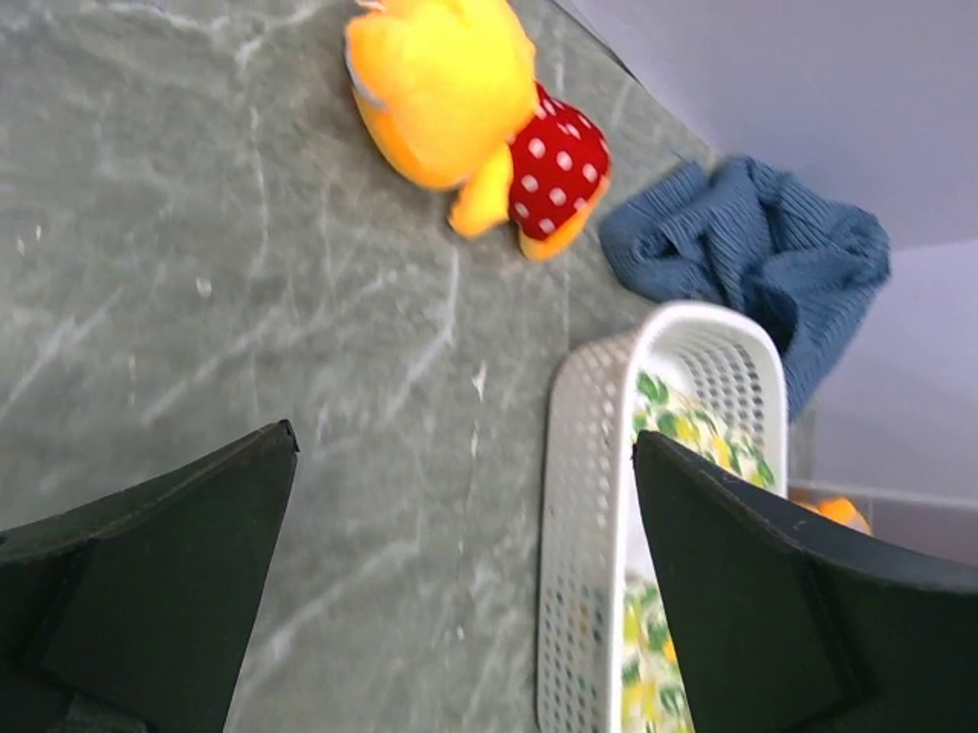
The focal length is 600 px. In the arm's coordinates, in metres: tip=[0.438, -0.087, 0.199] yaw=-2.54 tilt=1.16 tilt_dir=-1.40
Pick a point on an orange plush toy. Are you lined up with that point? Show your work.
Orange plush toy: pixel (453, 103)
Where the gripper would land if it went straight down: (213, 432)
Gap right in the image ≈ 0.074 m
Gap up in the image ≈ 0.159 m
Image right, in the arm's axes = (cos(yaw), sin(yaw)) = (cos(-2.54), sin(-2.54)) = (-0.824, -0.566)
Image up, in the arm's axes = (-sin(yaw), cos(yaw)) = (0.566, -0.824)
Move = gap right × image right + gap up × image up = 0.074 × (-0.824, -0.566) + 0.159 × (0.566, -0.824) = (0.029, -0.173) m
Target = tip + move = (0.438, -0.087) + (0.029, -0.173) = (0.467, -0.260) m
Length of the move = √(0.029² + (-0.173)²) = 0.175 m
Lined up (within 0.02 m)? 0.175 ≥ 0.02, so no
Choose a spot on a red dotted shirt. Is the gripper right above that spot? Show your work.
Red dotted shirt: pixel (561, 161)
Where the gripper would land if it went straight down: (213, 432)
Gap right in the image ≈ 0.157 m
Gap up in the image ≈ 0.157 m
Image right, in the arm's axes = (cos(yaw), sin(yaw)) = (cos(-2.54), sin(-2.54)) = (-0.824, -0.566)
Image up, in the arm's axes = (-sin(yaw), cos(yaw)) = (0.566, -0.824)
Move = gap right × image right + gap up × image up = 0.157 × (-0.824, -0.566) + 0.157 × (0.566, -0.824) = (-0.041, -0.218) m
Target = tip + move = (0.438, -0.087) + (-0.041, -0.218) = (0.397, -0.305) m
Length of the move = √((-0.041)² + (-0.218)²) = 0.222 m
Lined up (within 0.02 m)? 0.222 ≥ 0.02, so no
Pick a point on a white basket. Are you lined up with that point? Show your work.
White basket: pixel (714, 355)
Where the gripper would land if it went straight down: (213, 432)
Gap right in the image ≈ 0.383 m
Gap up in the image ≈ 0.067 m
Image right, in the arm's axes = (cos(yaw), sin(yaw)) = (cos(-2.54), sin(-2.54)) = (-0.824, -0.566)
Image up, in the arm's axes = (-sin(yaw), cos(yaw)) = (0.566, -0.824)
Move = gap right × image right + gap up × image up = 0.383 × (-0.824, -0.566) + 0.067 × (0.566, -0.824) = (-0.278, -0.272) m
Target = tip + move = (0.438, -0.087) + (-0.278, -0.272) = (0.160, -0.359) m
Length of the move = √((-0.278)² + (-0.272)²) = 0.389 m
Lined up (within 0.02 m)? 0.389 ≥ 0.02, so no
